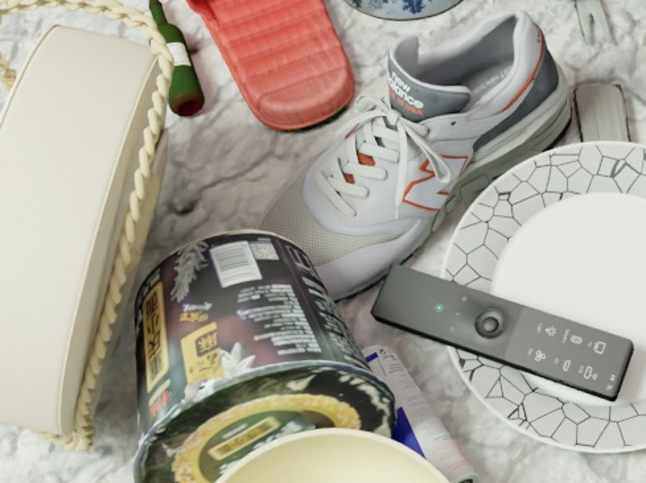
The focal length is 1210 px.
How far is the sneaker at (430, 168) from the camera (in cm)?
72.7
